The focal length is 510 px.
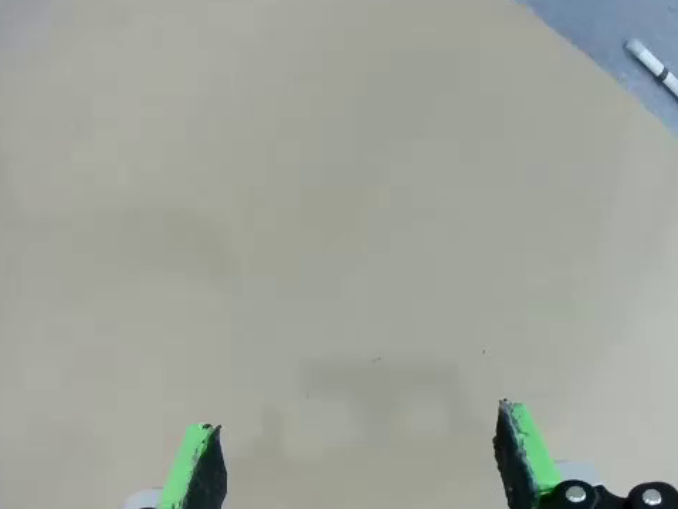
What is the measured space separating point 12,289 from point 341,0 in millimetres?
264

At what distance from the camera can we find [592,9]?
131.8 centimetres

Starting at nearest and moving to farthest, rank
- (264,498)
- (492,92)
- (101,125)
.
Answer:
(264,498)
(101,125)
(492,92)

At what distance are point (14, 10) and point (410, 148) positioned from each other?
28.9 centimetres

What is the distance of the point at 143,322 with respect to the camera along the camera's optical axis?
0.251 meters

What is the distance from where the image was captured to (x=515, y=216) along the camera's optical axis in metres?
0.288

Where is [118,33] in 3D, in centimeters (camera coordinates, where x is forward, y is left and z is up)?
(28.1, 13.9, 14.0)

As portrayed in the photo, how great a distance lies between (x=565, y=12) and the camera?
129.7 centimetres

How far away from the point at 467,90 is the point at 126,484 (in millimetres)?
301

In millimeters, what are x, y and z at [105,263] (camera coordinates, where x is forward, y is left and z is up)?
(255, 125, -3)

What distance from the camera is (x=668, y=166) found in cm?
31.3

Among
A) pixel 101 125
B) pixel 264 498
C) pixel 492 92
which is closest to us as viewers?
pixel 264 498

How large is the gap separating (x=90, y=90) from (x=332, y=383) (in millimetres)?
222

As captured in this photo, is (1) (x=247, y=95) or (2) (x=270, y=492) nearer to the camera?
(2) (x=270, y=492)

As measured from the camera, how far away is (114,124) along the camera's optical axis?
26.9 cm

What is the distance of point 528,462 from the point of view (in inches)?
4.04

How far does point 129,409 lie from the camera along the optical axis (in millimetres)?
242

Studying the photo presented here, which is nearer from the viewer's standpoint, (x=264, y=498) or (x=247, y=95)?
(x=264, y=498)

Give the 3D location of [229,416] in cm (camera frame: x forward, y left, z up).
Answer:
(24.8, 5.7, -8.2)

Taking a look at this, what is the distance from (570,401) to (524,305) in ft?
0.214

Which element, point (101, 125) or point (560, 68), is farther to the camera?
point (560, 68)

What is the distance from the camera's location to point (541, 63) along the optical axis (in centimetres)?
31.3

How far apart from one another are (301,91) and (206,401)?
179 millimetres
